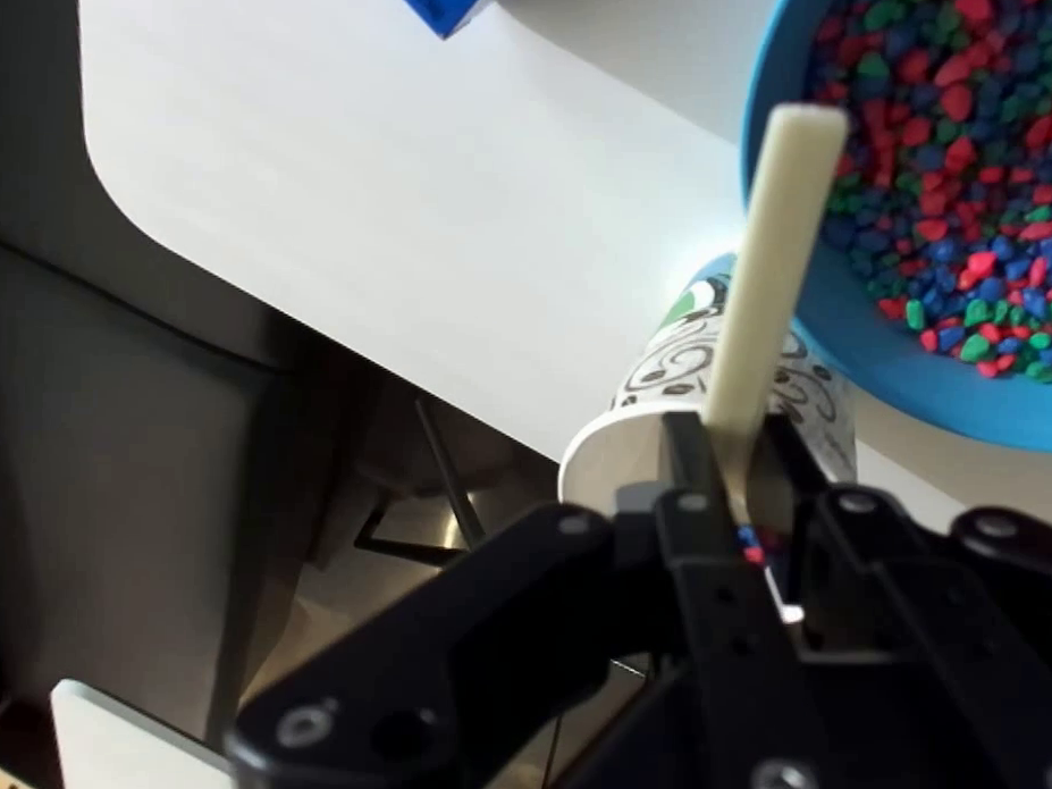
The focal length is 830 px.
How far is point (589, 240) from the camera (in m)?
0.326
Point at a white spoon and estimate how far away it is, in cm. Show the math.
Location: (774, 257)
Edges: (726, 301), (793, 317)
Size in pixels = sqrt((793 - 726)^2 + (317 - 301)^2) = 69 px
Physical size: about 1.2 cm
Depth = focal length * physical size / size in pixels = 830 * 1.2 / 69 = 14.4 cm
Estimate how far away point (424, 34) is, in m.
0.294
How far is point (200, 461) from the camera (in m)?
1.011
